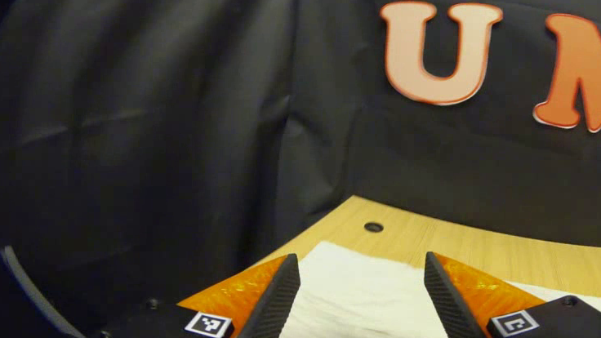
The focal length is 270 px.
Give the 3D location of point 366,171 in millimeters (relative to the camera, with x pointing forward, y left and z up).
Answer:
(856, -219, -12)

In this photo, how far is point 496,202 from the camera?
23.45 inches

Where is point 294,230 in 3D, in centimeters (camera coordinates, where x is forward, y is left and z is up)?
(102.8, 3.2, -28.0)

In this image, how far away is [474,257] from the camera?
55.3 centimetres

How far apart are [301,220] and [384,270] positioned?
48.1 centimetres

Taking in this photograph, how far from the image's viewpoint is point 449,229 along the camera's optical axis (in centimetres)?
69.0

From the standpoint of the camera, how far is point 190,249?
0.796 metres

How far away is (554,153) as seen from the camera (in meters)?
0.423

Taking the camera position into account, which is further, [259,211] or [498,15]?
[259,211]

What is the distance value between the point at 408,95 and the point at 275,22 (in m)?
0.494

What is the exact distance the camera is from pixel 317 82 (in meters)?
0.785

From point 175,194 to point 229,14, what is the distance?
0.600 metres

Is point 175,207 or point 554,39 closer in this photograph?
point 554,39

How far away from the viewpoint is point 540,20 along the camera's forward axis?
12.06 inches

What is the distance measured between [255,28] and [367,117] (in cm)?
47.6

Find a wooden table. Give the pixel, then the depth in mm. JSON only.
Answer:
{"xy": [492, 246], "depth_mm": 573}

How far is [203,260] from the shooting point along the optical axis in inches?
33.53

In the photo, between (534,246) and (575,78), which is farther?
(534,246)
